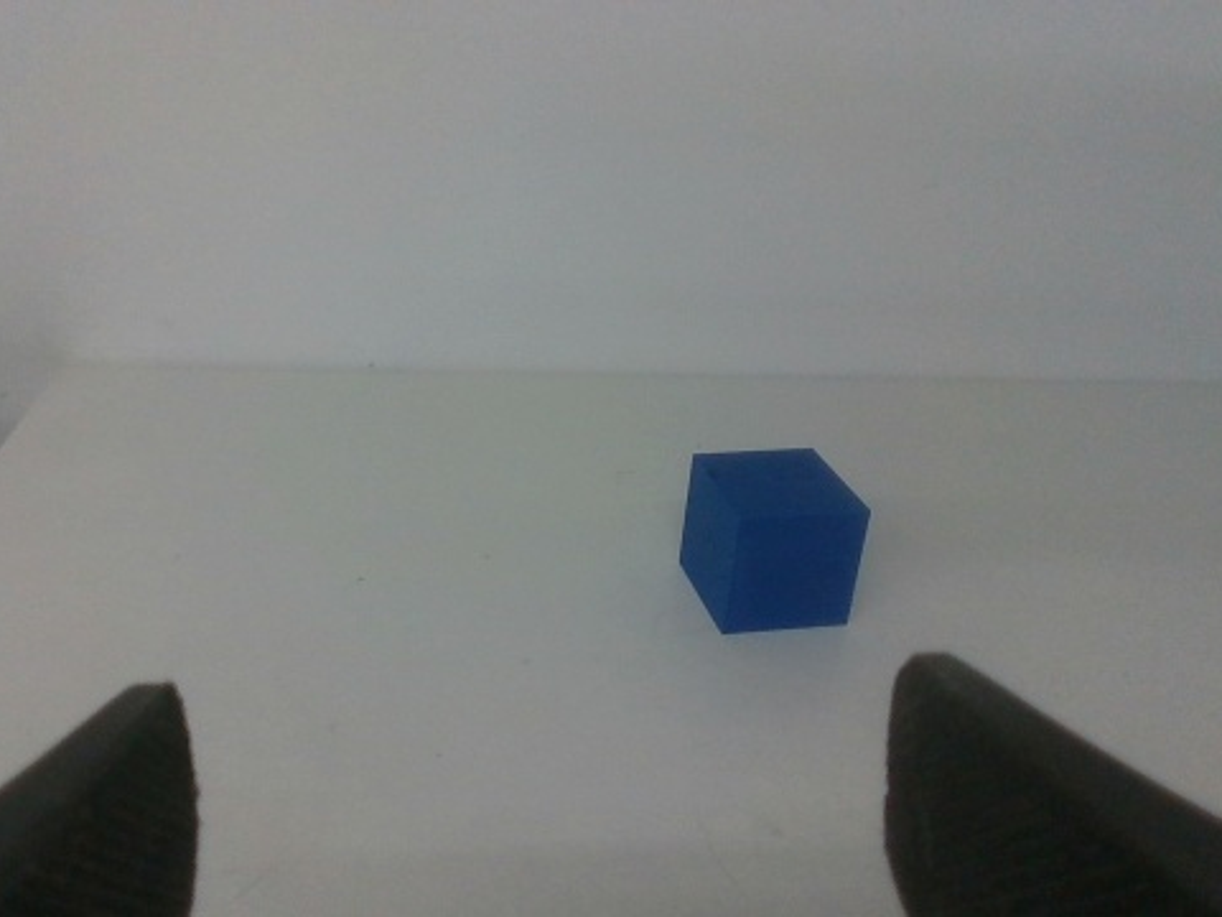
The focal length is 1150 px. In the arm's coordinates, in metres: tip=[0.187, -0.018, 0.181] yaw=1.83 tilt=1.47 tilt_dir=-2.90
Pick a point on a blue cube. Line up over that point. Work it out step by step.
Blue cube: pixel (777, 520)
Where the gripper would land: below the picture
Gap right in the picture ≈ 0.101 m
Gap up in the picture ≈ 0.271 m
Picture right, in the arm's axes = (cos(yaw), sin(yaw)) = (cos(1.83), sin(1.83)) = (-0.256, 0.967)
Picture up, in the arm's axes = (-sin(yaw), cos(yaw)) = (-0.967, -0.256)
Move = gap right × picture right + gap up × picture up = 0.101 × (-0.256, 0.967) + 0.271 × (-0.967, -0.256) = (-0.288, 0.028) m
Goal = tip + move = (0.187, -0.018) + (-0.288, 0.028) = (-0.101, 0.010) m
Length of the move = √((-0.288)² + 0.028²) = 0.289 m
Lined up before the move (within 0.02 m)? 0.289 ≥ 0.02, so no
